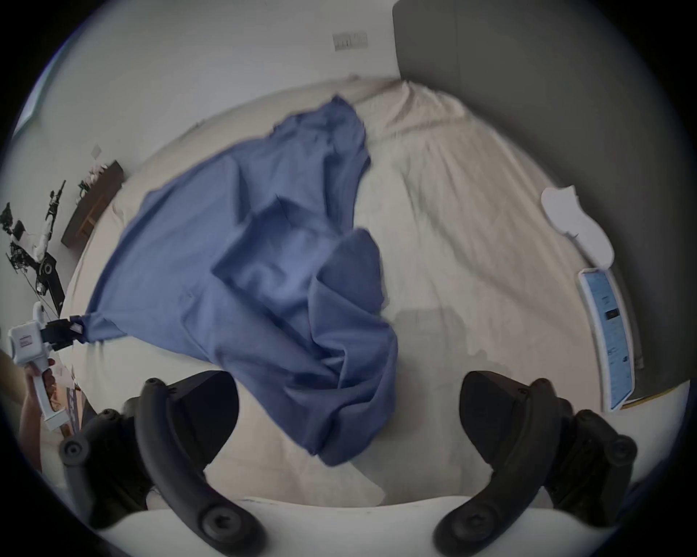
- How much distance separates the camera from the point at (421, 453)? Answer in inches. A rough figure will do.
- 4 inches
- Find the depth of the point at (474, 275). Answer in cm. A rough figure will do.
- 16 centimetres
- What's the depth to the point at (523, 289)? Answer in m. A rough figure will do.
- 0.14 metres
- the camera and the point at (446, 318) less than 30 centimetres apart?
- yes
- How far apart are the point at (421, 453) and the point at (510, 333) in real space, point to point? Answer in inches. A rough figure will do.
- 4 inches
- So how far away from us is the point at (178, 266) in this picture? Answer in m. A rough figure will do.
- 0.21 metres
